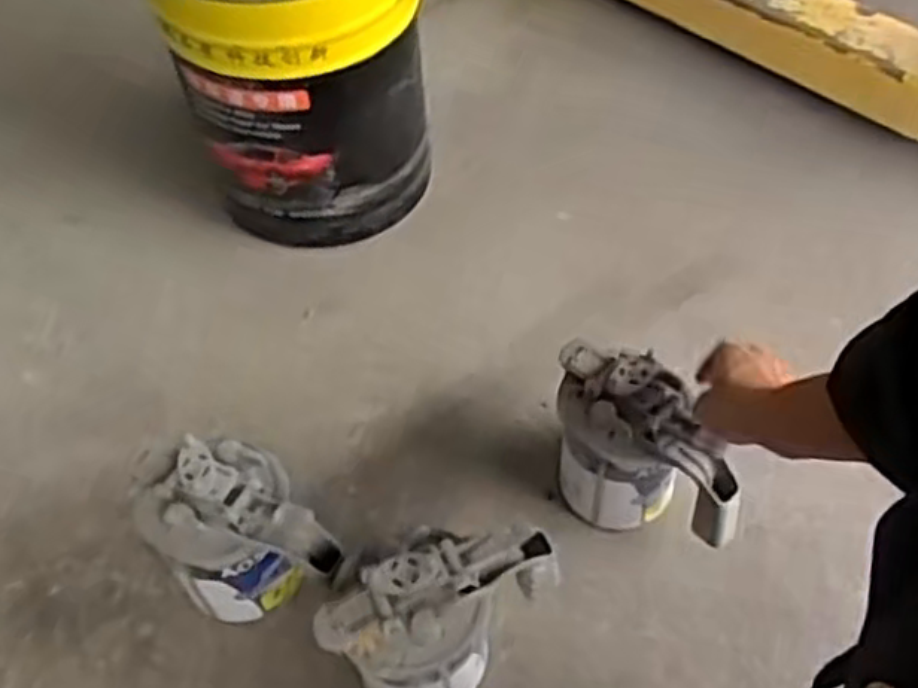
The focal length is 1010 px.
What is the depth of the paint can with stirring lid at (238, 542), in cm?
82.9
